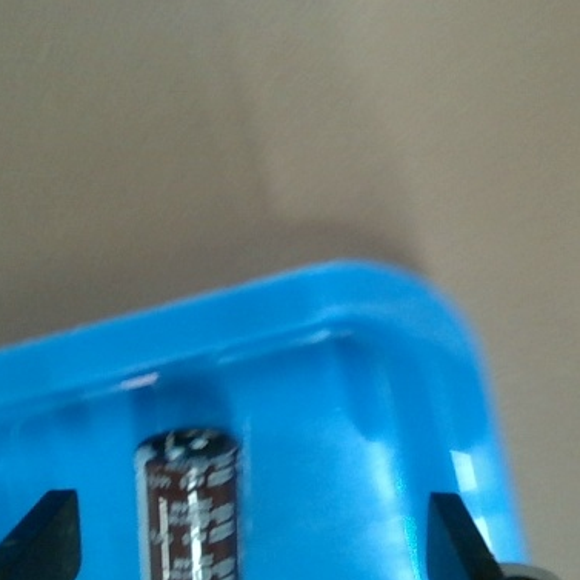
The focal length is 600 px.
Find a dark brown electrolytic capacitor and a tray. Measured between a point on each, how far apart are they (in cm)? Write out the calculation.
Dark brown electrolytic capacitor: at (186, 523), depth ≈ 15.7 cm
Tray: at (303, 296), depth ≈ 14.8 cm
Offset in the image plane ≈ 6.8 cm
Depth offset = 15.7 - 14.8 = 0.9 cm
Straight-line distance = √(offset in the image plane² + depth offset²) = √(6.8² + 0.9²) = 6.9 cm
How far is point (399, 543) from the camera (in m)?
0.191
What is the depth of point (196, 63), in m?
0.174
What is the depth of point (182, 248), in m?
0.181
